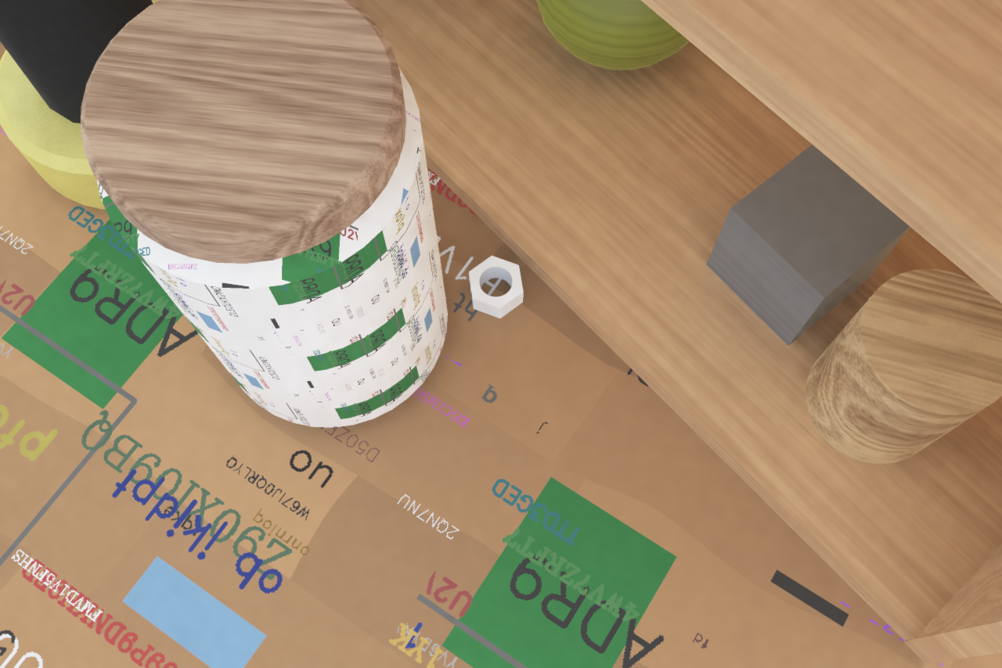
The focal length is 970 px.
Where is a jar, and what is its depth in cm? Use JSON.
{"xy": [276, 196], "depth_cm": 22.4}
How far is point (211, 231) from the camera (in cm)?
22.1
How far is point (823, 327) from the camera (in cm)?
35.9
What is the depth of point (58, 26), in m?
0.314
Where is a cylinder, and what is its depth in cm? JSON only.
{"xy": [908, 367], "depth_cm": 29.0}
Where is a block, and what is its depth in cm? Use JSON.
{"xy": [803, 243], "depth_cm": 32.4}
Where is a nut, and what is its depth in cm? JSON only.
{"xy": [495, 271], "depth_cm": 37.2}
